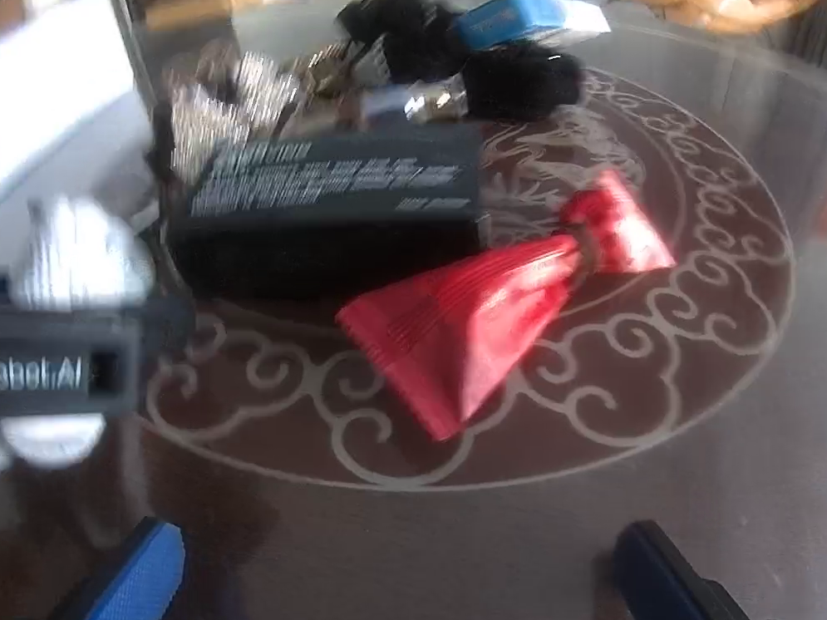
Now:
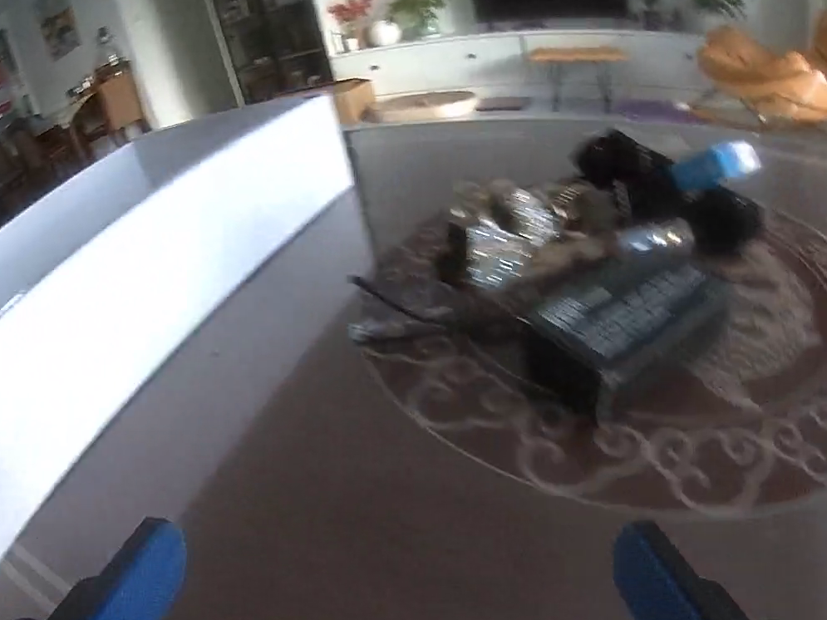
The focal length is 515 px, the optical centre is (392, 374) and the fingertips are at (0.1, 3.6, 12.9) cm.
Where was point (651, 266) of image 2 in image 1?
[390, 131]
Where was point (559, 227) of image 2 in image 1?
[304, 96]
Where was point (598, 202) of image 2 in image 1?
[366, 66]
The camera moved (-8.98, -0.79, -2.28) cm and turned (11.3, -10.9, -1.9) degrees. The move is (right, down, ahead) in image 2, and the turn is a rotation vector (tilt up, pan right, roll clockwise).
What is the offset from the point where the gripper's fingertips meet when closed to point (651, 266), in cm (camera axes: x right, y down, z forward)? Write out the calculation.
Same point in image 1: (390, 131)
Lens distortion: too large to triangulate
Estimated depth ≈ 22.4 cm
Right of the camera ≈ 12.6 cm
Down from the camera ≈ -5.3 cm
From the fingertips = (right, down, depth) - fingertips = (12.6, -5.3, 22.4) - (0.1, 3.6, 12.9) = (12.5, -8.9, 9.5) cm
Between the fingers? no
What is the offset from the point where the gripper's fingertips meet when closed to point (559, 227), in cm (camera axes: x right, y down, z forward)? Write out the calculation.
Same point in image 1: (304, 96)
Lens distortion: too large to triangulate
Estimated depth ≈ 29.8 cm
Right of the camera ≈ 10.4 cm
Down from the camera ≈ -9.1 cm
From the fingertips = (right, down, depth) - fingertips = (10.4, -9.1, 29.8) - (0.1, 3.6, 12.9) = (10.3, -12.7, 16.9) cm
Between the fingers? no
